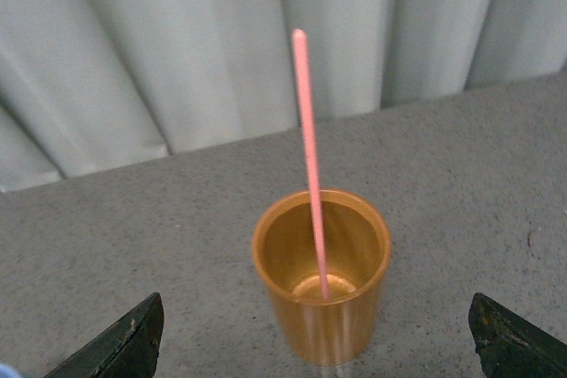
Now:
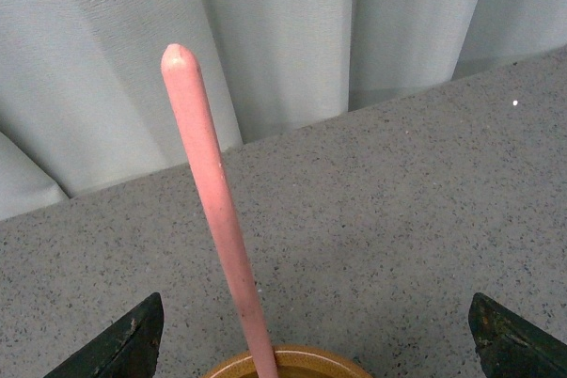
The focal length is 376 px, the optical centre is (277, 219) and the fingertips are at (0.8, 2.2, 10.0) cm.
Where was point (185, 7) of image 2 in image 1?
[271, 9]
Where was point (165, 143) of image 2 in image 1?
[245, 119]
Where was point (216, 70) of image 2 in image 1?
[285, 63]
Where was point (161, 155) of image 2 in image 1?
[241, 128]
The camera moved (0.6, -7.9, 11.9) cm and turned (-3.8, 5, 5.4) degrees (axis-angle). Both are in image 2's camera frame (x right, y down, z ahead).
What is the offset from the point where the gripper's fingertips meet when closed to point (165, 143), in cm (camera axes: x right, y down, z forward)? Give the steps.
Same point in image 1: (245, 119)
Lens distortion: small
Corrected for the turn = (245, 119) rotated by (3.8, -5, -5.4) degrees = (200, 96)
Disparity in y = 96 − 143 = -47 px
Pixels from centre = 96 − 219 = -123 px
Depth = (focal length × move down − pixels from centre × move ahead) ÷ disparity = (376 × (-7.9) − (-123) × 11.9) ÷ (-47) = (-2970.4 − (-1463.7)) ÷ (-47) = -1506.7 ÷ (-47) = 32.1 cm
Right of the camera = (x − centre x) × depth ÷ focal length = (165 − 277) × 32.1 ÷ 376 = -9.6 cm
Down from the camera = (y − centre y) × depth ÷ focal length = (143 − 219) × 32.1 ÷ 376 = -6.5 cm
Offset = (right, down, depth) − fingertips = (-9.6, -6.5, 32.1) − (0.8, 2.2, 10.0) = (-10.4, -8.7, 22.1) cm
If I closed now, would that point be between the fingertips? no
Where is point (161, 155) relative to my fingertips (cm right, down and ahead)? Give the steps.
Same point in image 1: (241, 128)
Lens distortion: small
Corrected for the turn = (241, 128) rotated by (3.8, -5, -5.4) degrees = (197, 105)
Disparity in y = 105 − 155 = -50 px
Pixels from centre = 105 − 219 = -114 px
Depth = (focal length × move down − pixels from centre × move ahead) ÷ disparity = (376 × (-7.9) − (-114) × 11.9) ÷ (-50) = (-2970.4 − (-1356.6)) ÷ (-50) = -1613.8 ÷ (-50) = 32.3 cm
Right of the camera = (x − centre x) × depth ÷ focal length = (161 − 277) × 32.3 ÷ 376 = -10.0 cm
Down from the camera = (y − centre y) × depth ÷ focal length = (155 − 219) × 32.3 ÷ 376 = -5.5 cm
Offset = (right, down, depth) − fingertips = (-10.0, -5.5, 32.3) − (0.8, 2.2, 10.0) = (-10.8, -7.7, 22.3) cm
If I closed now, would that point be between the fingertips? no
